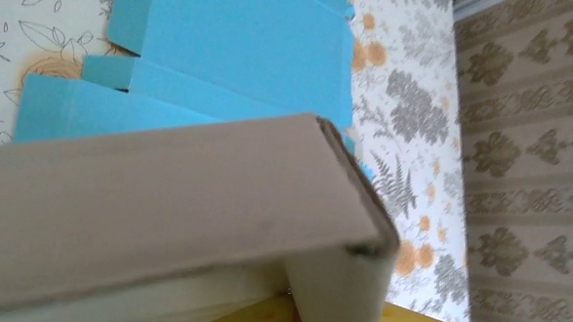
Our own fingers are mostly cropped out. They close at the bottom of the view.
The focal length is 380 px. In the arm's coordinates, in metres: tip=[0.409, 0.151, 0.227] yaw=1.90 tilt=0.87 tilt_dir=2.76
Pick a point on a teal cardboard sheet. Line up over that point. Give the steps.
Teal cardboard sheet: pixel (60, 108)
Spot straight below the gripper: (135, 270)
Error right in the image: about -0.050 m
Error up in the image: about 0.096 m
Image right, in the arm's axes = (cos(yaw), sin(yaw)) = (cos(1.90), sin(1.90)) = (-0.323, 0.946)
Image up, in the arm's axes = (-sin(yaw), cos(yaw)) = (-0.946, -0.323)
Move = error right * image right + error up * image up = -0.050 * (-0.323, 0.946) + 0.096 * (-0.946, -0.323) = (-0.075, -0.078) m
Target = tip + move = (0.409, 0.151) + (-0.075, -0.078) = (0.334, 0.073) m
Distance to move = sqrt((-0.075)^2 + (-0.078)^2) = 0.108 m
Lined up before moving (within 0.02 m)? 0.108 >= 0.02, so no
